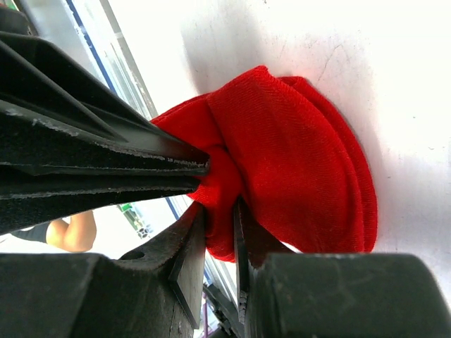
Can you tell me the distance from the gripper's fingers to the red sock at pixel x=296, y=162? The gap is 6.6cm.
